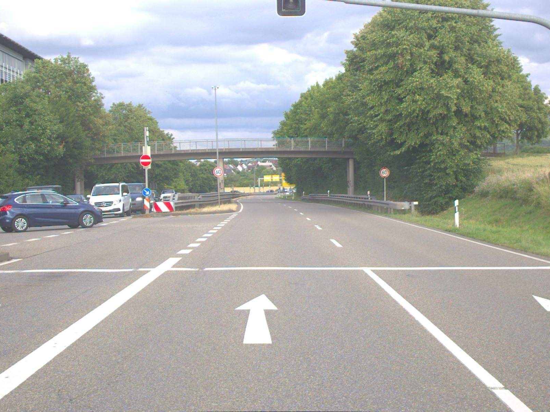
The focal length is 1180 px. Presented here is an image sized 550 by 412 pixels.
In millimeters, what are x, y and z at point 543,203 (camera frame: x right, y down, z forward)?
(10487, -116, 46002)

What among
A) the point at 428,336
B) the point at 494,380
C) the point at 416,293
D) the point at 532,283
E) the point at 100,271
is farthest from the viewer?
the point at 100,271

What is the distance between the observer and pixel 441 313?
45.3ft

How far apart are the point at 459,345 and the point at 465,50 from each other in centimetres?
5488

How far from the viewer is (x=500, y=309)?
557 inches

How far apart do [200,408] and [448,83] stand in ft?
180

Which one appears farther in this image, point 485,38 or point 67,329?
point 485,38

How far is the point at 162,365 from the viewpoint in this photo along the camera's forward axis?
9830 mm

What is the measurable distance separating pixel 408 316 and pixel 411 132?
168 feet

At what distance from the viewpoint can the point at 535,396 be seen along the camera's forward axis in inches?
332

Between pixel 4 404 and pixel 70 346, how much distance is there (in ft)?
9.19

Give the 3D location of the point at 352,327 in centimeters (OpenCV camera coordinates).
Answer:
(82, 127, 1237)

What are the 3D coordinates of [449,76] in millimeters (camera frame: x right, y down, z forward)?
(9108, -6731, 61393)

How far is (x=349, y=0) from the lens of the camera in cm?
2593

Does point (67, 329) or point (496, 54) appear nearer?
point (67, 329)

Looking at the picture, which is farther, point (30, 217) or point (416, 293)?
point (30, 217)

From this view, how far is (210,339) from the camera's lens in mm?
11259

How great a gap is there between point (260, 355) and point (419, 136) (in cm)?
5390

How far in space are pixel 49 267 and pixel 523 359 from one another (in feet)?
42.4

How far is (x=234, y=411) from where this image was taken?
776cm

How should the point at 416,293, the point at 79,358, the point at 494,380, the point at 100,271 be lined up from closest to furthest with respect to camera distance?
the point at 494,380 → the point at 79,358 → the point at 416,293 → the point at 100,271

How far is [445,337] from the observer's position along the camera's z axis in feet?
38.0

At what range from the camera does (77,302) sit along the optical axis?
49.7 ft
